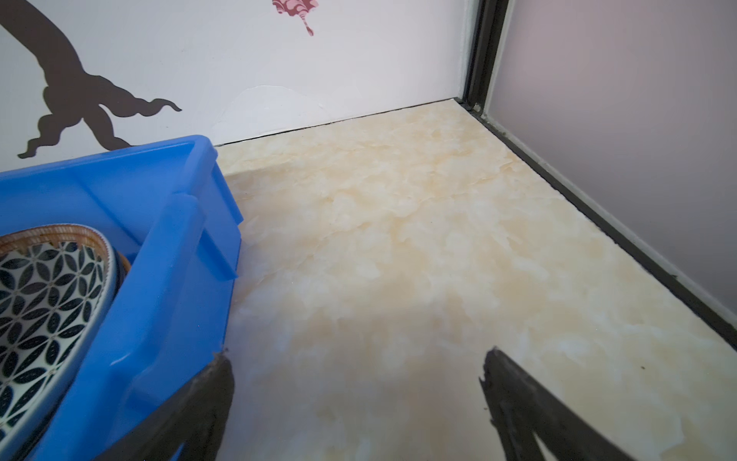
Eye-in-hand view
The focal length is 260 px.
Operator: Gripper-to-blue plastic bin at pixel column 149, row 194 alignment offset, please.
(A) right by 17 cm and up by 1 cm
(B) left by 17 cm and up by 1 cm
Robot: (B)
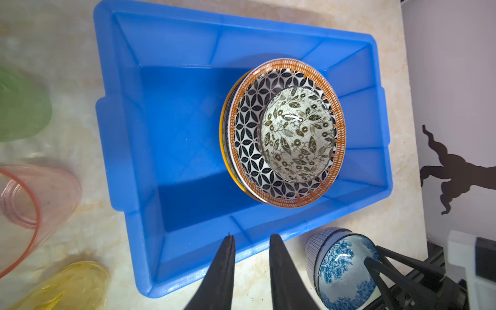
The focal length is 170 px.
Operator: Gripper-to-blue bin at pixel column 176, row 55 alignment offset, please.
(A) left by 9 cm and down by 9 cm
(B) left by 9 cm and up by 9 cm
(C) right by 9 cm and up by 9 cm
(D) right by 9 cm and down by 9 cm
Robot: (B)
